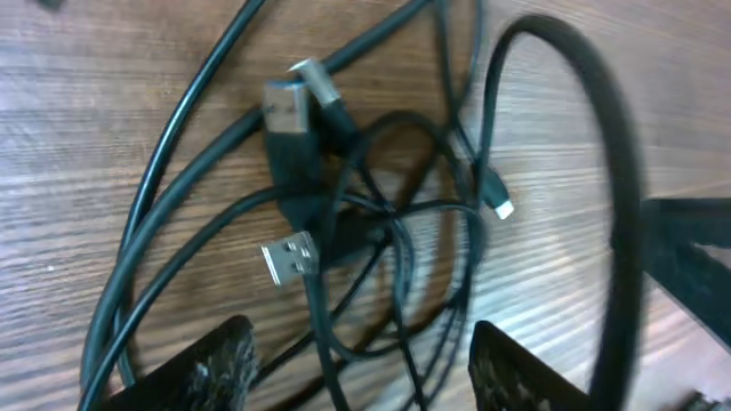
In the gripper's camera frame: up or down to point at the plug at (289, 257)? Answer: Up
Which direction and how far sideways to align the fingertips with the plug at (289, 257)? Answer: Left by 0.8 inches
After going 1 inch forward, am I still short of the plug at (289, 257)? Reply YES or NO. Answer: NO
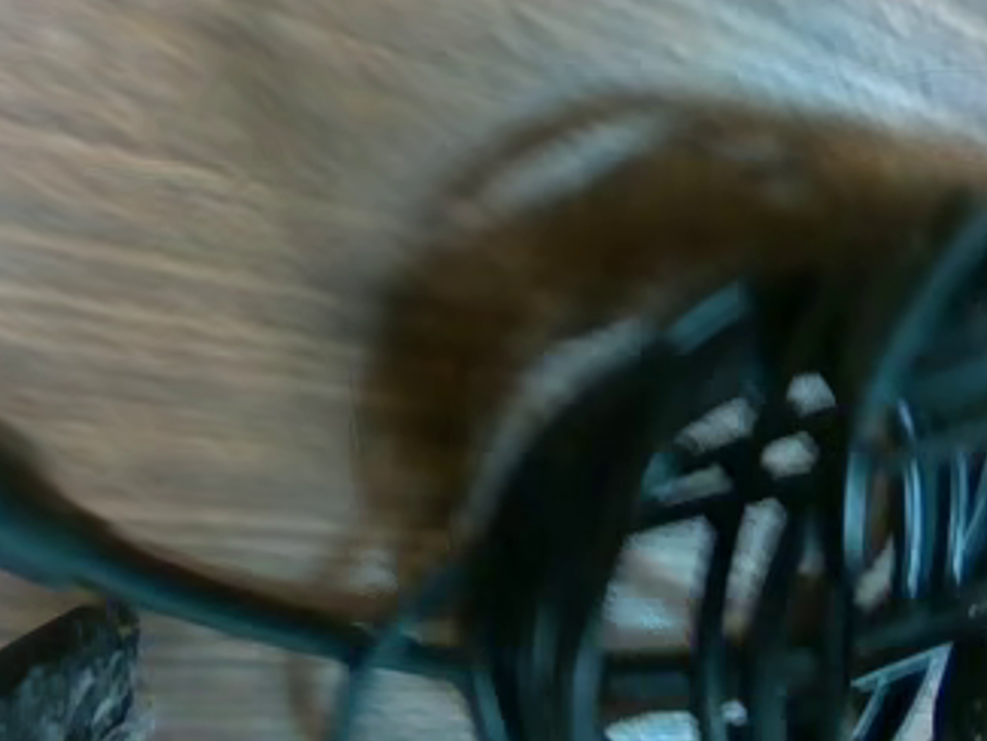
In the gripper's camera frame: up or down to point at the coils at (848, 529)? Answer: Up
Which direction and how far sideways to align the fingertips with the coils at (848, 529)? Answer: Right by 1.2 inches
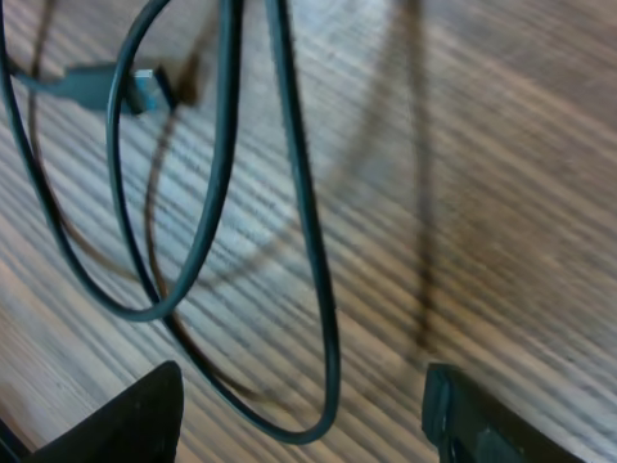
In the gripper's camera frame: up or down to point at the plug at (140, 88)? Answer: Up
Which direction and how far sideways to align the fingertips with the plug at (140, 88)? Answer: Left by 1.9 inches
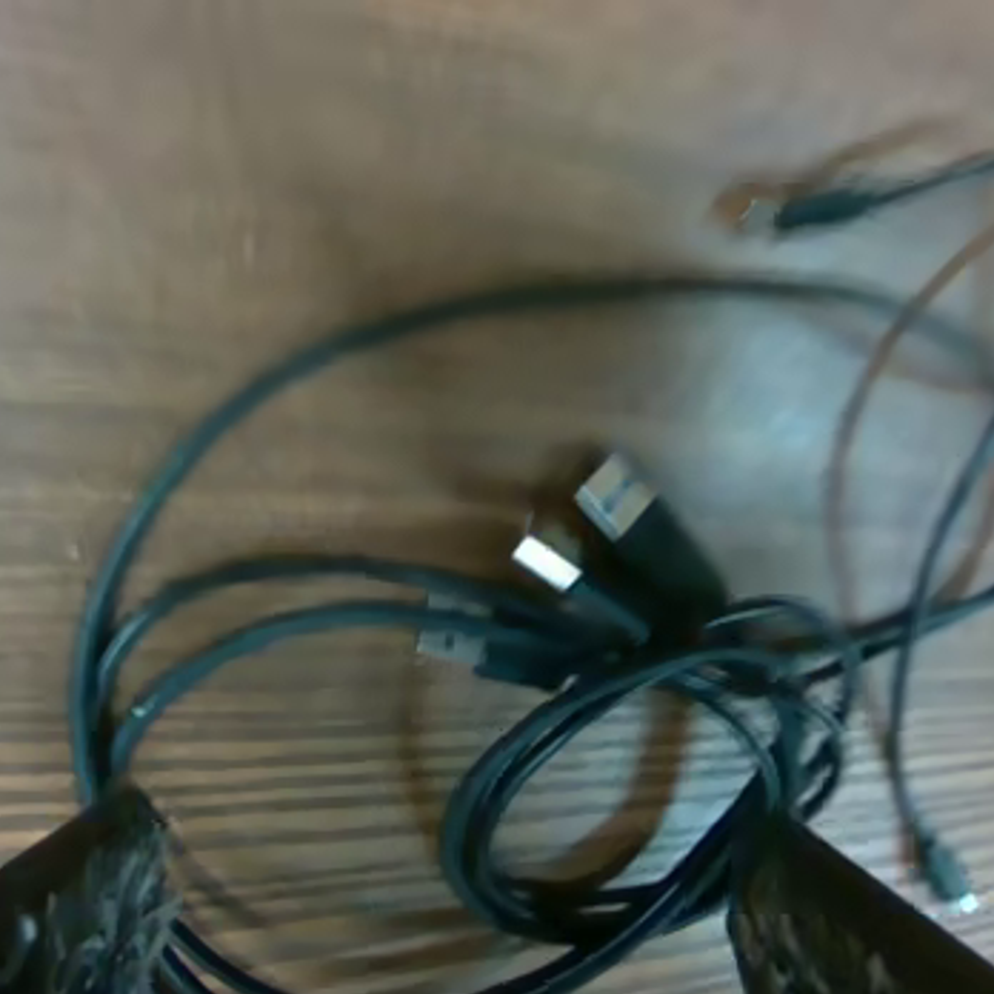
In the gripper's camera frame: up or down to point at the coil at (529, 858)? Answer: Down
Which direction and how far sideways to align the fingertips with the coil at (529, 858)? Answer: Right by 0.6 inches
